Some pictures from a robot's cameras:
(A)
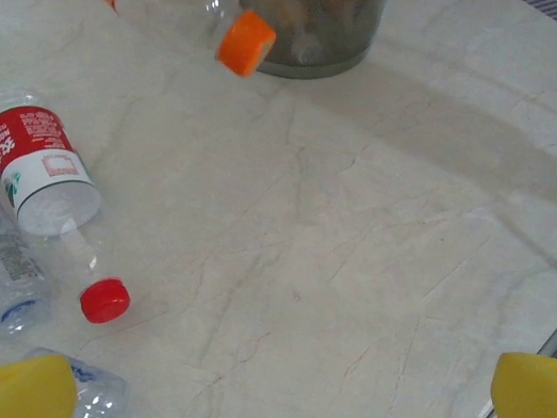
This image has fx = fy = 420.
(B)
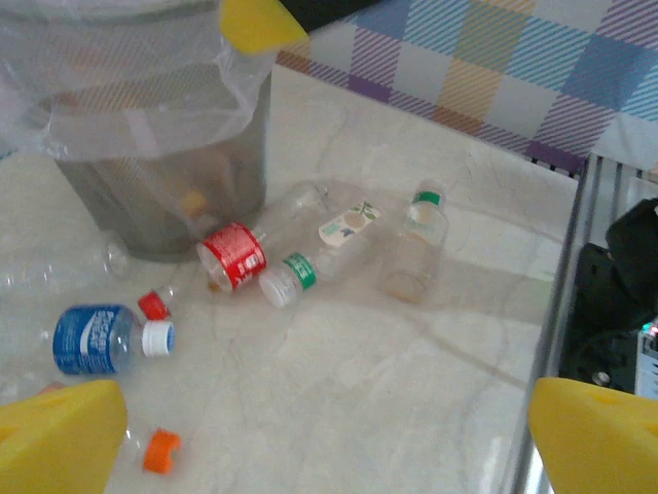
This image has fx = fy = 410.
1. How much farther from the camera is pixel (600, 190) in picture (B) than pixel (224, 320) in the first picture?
26.4 centimeters.
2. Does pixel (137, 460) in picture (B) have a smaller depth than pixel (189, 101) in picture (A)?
Yes.
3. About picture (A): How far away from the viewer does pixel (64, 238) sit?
Approximately 35.5 centimeters.
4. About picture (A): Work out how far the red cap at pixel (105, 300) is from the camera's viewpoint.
Approximately 28.7 centimeters.
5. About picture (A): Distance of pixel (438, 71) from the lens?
Approximately 52.5 centimeters.
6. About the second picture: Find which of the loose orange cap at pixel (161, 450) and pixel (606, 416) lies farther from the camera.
The loose orange cap at pixel (161, 450).
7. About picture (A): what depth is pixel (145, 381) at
Approximately 30.2 centimeters.
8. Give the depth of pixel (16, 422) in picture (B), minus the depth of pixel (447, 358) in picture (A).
-26.4 centimeters.
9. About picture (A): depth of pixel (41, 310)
Approximately 30.6 centimeters.
